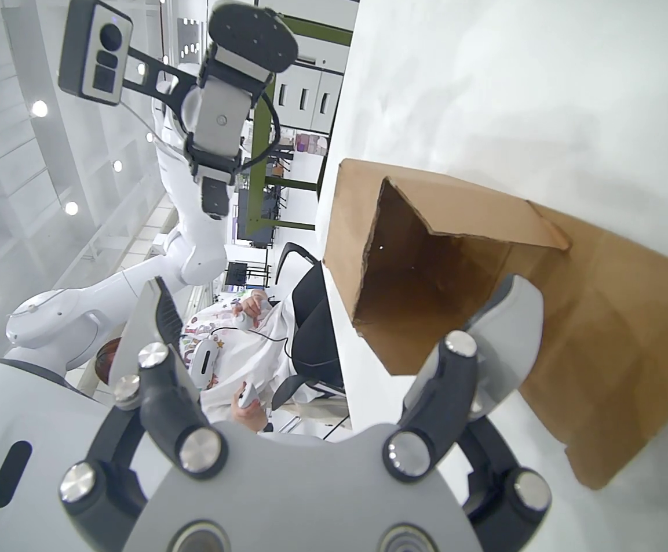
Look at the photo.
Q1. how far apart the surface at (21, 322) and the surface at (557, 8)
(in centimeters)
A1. Approximately 72 cm.

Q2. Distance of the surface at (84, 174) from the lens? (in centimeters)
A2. Approximately 411 cm.

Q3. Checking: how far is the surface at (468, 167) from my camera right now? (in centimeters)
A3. Approximately 18 cm.

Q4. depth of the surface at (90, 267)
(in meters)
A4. Approximately 4.62 m.

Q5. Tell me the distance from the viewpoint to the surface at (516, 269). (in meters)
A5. Approximately 0.14 m.

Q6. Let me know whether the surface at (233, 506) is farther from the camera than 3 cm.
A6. Yes.

